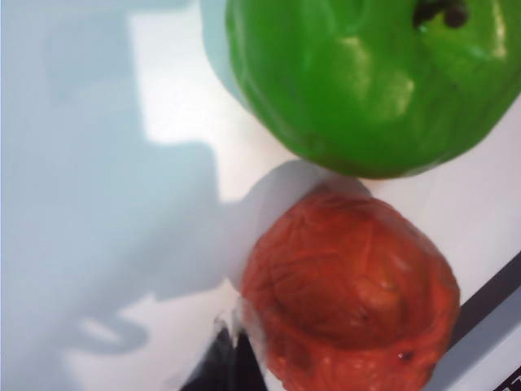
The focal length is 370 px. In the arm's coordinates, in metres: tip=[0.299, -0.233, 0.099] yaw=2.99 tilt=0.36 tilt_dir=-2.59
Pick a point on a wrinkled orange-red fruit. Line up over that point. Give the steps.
Wrinkled orange-red fruit: at (352, 292)
Going straight down, the gripper lands at: (204, 247)
Gap right in the image ≈ 0.035 m
Gap up in the image ≈ 0.008 m (as if seen from straight overhead; perspective puts the point's pixel below the landing spot)
Image right, in the arm's axes = (cos(yaw), sin(yaw)) = (cos(2.99), sin(2.99)) = (-0.989, 0.151)
Image up, in the arm's axes = (-sin(yaw), cos(yaw)) = (-0.151, -0.989)
Move = gap right × image right + gap up × image up = 0.035 × (-0.989, 0.151) + 0.008 × (-0.151, -0.989) = (-0.036, -0.003) m
Target = tip + move = (0.299, -0.233) + (-0.036, -0.003) = (0.263, -0.236) m
Length of the move = √((-0.036)² + (-0.003)²) = 0.036 m
Lined up already (within 0.02 m)? 0.036 ≥ 0.02, so no
